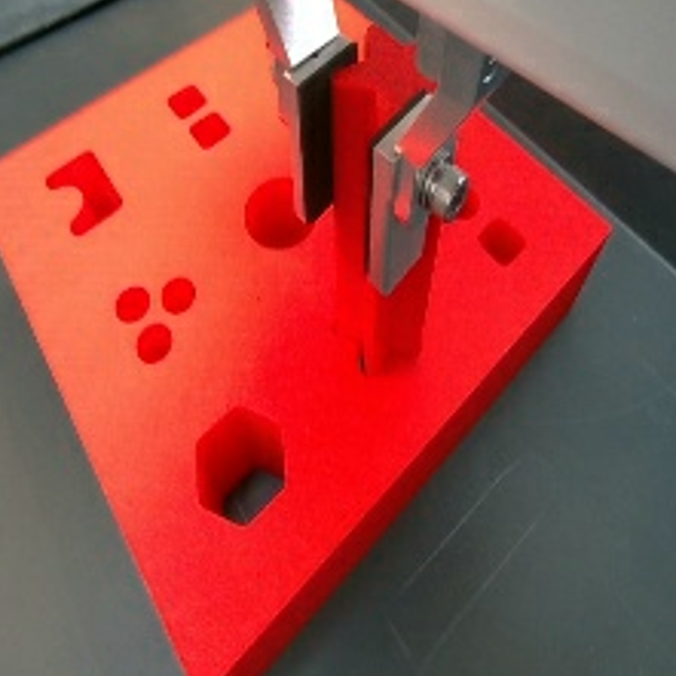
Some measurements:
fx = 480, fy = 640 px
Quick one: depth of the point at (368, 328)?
About 7.2 inches
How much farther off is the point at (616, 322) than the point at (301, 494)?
About 3.6 inches
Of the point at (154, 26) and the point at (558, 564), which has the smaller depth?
The point at (558, 564)
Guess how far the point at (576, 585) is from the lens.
About 8.3 inches
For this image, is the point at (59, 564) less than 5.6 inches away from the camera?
No
